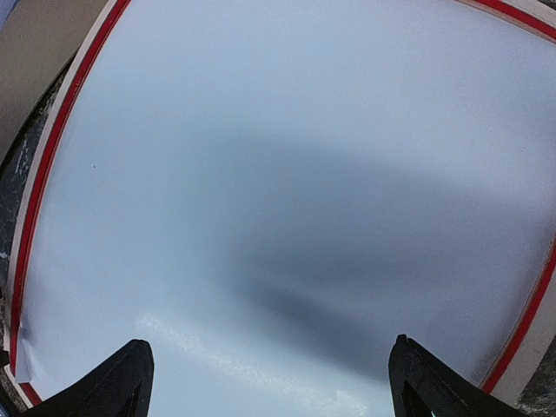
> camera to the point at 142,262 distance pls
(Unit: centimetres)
16.0
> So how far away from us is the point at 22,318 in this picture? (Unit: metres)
0.208
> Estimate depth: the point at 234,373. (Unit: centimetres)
13.6
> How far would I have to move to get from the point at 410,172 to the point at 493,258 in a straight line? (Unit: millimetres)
54
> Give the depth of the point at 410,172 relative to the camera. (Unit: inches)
4.6
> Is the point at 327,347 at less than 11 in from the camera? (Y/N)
Y
